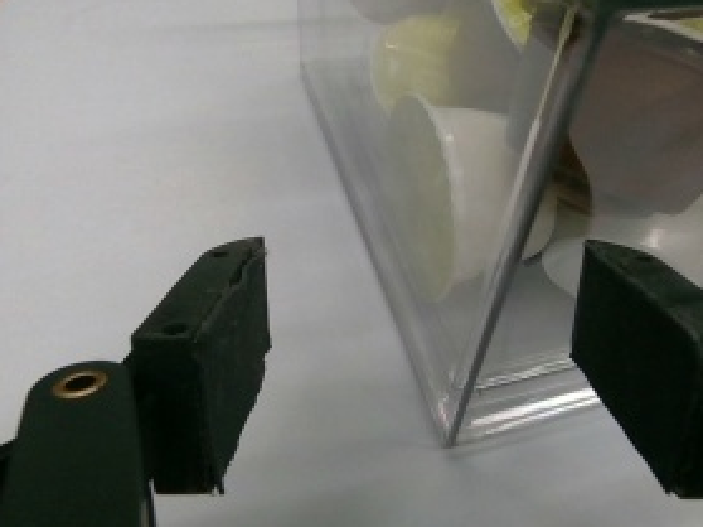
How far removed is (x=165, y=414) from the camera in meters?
0.072

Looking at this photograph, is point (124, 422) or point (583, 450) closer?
point (124, 422)

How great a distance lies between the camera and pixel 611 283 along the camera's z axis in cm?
9.6

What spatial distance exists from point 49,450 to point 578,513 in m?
0.172

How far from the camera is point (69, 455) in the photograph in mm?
56

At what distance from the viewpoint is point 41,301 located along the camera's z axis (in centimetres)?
19.8

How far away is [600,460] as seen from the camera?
0.191m

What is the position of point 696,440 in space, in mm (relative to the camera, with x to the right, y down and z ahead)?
(48, 24, 74)

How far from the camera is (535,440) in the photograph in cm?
19.3

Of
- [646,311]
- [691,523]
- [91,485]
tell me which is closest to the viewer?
[91,485]

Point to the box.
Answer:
(490, 258)

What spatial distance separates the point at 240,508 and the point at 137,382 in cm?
10.2

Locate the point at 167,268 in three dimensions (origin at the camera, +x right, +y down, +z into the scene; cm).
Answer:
(-7.1, 0.2, 21.4)

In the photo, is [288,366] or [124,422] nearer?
[124,422]

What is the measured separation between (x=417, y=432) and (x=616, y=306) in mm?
107

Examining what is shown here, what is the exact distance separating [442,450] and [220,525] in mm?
73

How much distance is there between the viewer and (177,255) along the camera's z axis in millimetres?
219

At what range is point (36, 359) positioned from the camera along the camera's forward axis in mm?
182
